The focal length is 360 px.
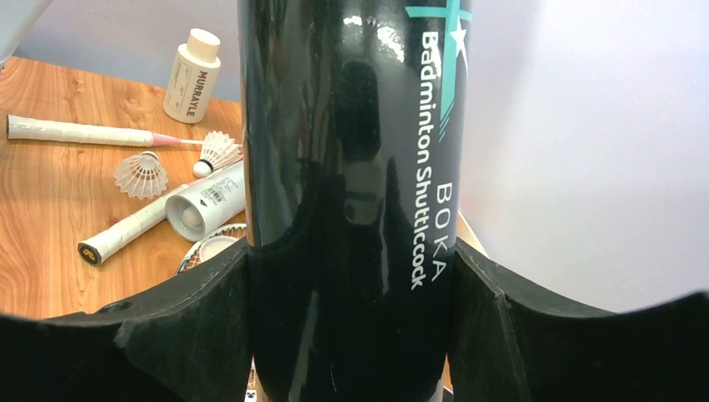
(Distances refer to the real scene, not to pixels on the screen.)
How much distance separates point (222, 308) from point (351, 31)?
81 millimetres

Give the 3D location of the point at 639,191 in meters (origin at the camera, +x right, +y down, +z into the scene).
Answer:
(0.444, -0.012, 0.547)

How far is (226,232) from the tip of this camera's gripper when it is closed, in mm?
393

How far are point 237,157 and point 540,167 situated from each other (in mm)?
544

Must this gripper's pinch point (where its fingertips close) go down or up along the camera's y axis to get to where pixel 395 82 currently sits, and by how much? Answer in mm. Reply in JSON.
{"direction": "up", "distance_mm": 44}

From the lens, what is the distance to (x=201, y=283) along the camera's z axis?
94 millimetres

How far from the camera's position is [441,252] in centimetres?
9.9

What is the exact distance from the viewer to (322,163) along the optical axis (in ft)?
0.28

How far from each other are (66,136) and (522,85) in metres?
0.76

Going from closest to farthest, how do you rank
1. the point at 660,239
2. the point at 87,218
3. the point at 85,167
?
the point at 87,218, the point at 85,167, the point at 660,239

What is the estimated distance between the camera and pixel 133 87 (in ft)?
2.13

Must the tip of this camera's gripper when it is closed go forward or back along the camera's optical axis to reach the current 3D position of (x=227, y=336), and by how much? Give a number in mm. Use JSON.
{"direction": "back", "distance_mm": 42}

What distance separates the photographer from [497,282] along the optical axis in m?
0.09

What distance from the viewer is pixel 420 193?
8.9 centimetres

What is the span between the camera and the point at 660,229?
0.53 metres

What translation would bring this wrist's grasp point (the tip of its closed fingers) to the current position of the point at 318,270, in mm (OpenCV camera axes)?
(-2, 0, -59)

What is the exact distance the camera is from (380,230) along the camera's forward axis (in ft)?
0.29

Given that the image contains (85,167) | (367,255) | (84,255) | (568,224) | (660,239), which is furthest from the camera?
(568,224)

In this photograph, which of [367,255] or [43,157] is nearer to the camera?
[367,255]

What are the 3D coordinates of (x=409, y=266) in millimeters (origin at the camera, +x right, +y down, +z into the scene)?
(15, 17, 92)

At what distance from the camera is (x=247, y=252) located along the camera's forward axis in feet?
0.39

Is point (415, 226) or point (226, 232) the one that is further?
point (226, 232)

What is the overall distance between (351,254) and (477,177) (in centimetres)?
71.6

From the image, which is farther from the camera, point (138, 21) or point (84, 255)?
point (138, 21)

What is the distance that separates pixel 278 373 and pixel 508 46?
2.545 ft

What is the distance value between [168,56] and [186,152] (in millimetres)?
253

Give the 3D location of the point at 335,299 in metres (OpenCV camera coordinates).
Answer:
(-0.004, 0.025, 0.091)
